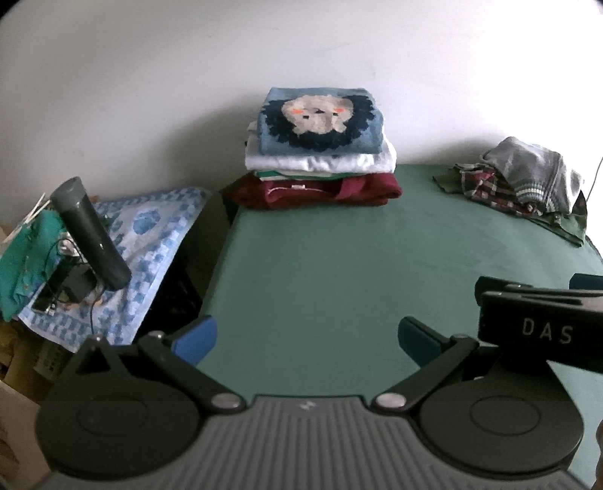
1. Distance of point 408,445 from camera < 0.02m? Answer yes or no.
No.
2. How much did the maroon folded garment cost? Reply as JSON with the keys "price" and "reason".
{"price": null, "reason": "The price can't be told from the photo."}
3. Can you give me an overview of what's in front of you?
A green-topped surface stands against a pale wall, with a neat stack of folded clothes near the back and a looser pile of grey and plaid cloth to the right. On the left, a lower surface covered with a blue and white patterned cloth holds a dark cylindrical object, a teal cloth and some small dark items with cables. Your open gripper is in the foreground with nothing between its fingers.
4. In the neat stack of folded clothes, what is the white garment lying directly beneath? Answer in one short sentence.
The white garment is directly under the blue item with a furry-looking face design.
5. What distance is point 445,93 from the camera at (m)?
0.491m.
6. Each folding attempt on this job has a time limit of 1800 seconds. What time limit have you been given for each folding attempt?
1800 seconds
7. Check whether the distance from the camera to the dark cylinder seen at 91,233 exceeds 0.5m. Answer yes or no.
No.
